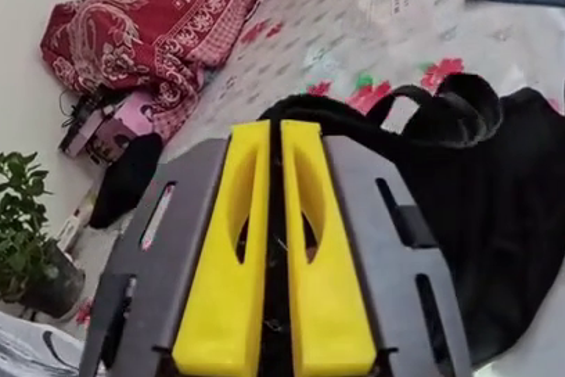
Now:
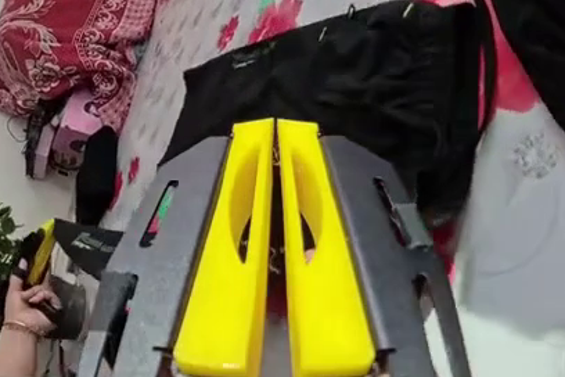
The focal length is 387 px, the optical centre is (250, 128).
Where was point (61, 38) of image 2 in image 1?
[144, 37]
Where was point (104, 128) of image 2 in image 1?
[153, 134]
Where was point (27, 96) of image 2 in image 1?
[89, 76]
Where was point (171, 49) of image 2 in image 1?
[245, 88]
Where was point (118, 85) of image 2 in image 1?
[179, 100]
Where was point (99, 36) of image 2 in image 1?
[177, 49]
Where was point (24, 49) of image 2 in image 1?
[107, 33]
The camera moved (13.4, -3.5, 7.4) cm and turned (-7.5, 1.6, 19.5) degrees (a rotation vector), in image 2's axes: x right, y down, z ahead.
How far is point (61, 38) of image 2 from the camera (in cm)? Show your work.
Same point in image 1: (144, 37)
Lens distortion: too large to triangulate
Depth ~ 138.5 cm
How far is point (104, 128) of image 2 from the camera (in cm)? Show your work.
Same point in image 1: (153, 134)
Lens distortion: too large to triangulate
Depth ~ 140.6 cm
